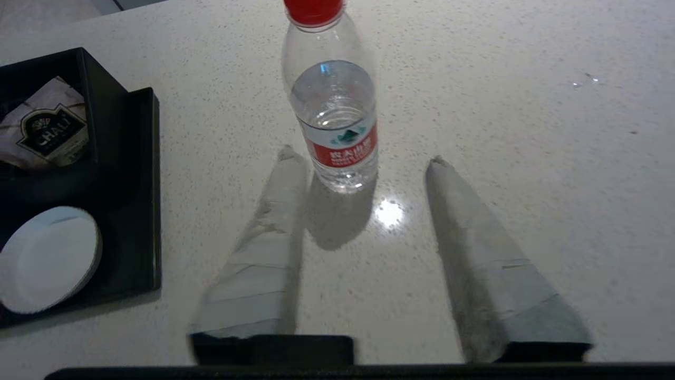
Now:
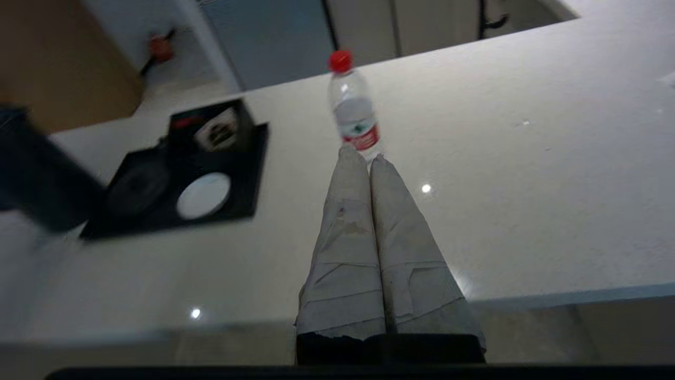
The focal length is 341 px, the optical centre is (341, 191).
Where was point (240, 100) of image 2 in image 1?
[76, 54]
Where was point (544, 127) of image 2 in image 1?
[619, 86]
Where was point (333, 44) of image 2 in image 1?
out of view
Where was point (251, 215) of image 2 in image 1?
[154, 291]
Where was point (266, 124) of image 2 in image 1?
[148, 91]
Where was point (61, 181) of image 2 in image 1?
out of view
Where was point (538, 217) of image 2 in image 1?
[646, 258]
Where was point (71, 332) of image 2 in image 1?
out of view
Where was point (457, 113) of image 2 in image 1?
[478, 60]
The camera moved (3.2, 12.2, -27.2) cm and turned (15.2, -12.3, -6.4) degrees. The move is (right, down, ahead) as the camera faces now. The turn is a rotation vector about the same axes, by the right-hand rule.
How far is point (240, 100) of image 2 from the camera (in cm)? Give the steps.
Same point in image 1: (76, 54)
Lens distortion: small
With the camera's turn undone = (76, 54) rotated by (-15.2, 12.3, 6.4) degrees = (200, 141)
Disparity in y = 141 - 100 = 41 px
Pixels from centre = 141 - 191 = -50 px
Depth = (focal length × move down - pixels from centre × move ahead) / disparity = (341 × 12.2 - (-50) × (-27.2)) / 41 = (4160.2 - 1360) / 41 = 2800.2 / 41 = 68.3 cm
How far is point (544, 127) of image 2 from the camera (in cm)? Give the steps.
Same point in image 1: (619, 86)
Lens distortion: small
With the camera's turn undone = (619, 86) rotated by (-15.2, 12.3, 6.4) degrees = (761, 208)
Disparity in x = 761 - 544 = 217 px
Pixels from centre = 761 - 341 = 420 px
Depth = (focal length × move right - pixels from centre × move ahead) / disparity = (341 × 3.2 - 420 × (-27.2)) / 217 = (1091.2 - (-11424)) / 217 = 12515.2 / 217 = 57.7 cm
